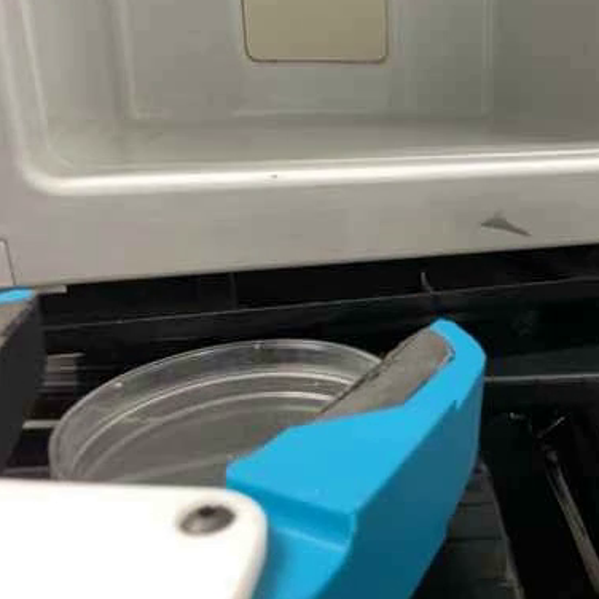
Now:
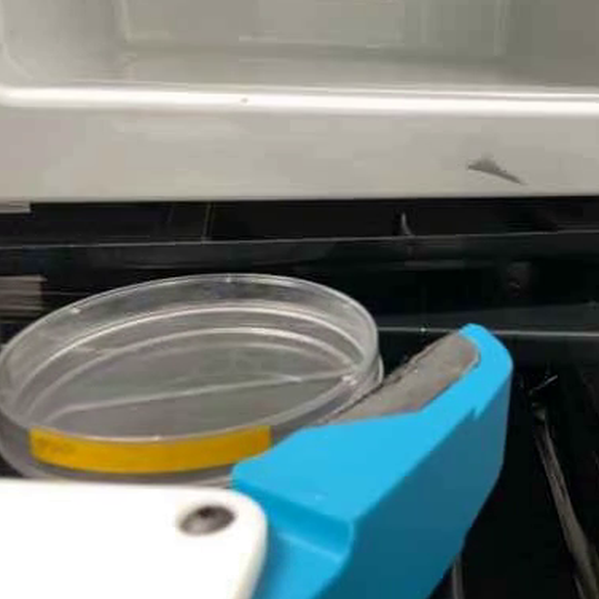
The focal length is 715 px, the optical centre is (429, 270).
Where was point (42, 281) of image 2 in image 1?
[85, 357]
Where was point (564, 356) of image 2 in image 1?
[582, 396]
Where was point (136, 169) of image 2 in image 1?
[173, 246]
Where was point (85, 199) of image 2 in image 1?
[125, 277]
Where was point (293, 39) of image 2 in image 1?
[293, 112]
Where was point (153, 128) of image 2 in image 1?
[188, 207]
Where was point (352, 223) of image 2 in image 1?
[373, 283]
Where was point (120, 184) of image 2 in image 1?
[158, 260]
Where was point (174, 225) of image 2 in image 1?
[208, 295]
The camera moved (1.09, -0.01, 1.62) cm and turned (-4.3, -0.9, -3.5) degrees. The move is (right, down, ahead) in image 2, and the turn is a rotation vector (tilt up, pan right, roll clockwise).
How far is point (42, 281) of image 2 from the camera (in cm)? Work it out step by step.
In image 1: (85, 357)
Lens distortion: small
Corrected for the turn = (85, 357) rotated by (4.3, 0.9, 3.5) degrees = (97, 282)
Parallax in x = 97 − 42 = 55 px
Pixels from centre = 97 − 429 = -332 px
Depth = (focal length × move right − pixels from centre × move ahead) / parallax = (715 × 1.09 − (-332) × 1.62) / 55 = (779.35 − (-537.84)) / 55 = 1317.19 / 55 = 23.9 cm
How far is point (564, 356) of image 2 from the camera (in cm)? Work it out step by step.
In image 1: (582, 396)
Lens distortion: small
Corrected for the turn = (582, 396) rotated by (4.3, 0.9, 3.5) degrees = (586, 351)
Parallax in x = 586 − 564 = 22 px
Pixels from centre = 586 − 429 = 157 px
Depth = (focal length × move right − pixels from centre × move ahead) / parallax = (715 × 1.09 − 157 × 1.62) / 22 = (779.35 − 254.34) / 22 = 525.01 / 22 = 23.9 cm
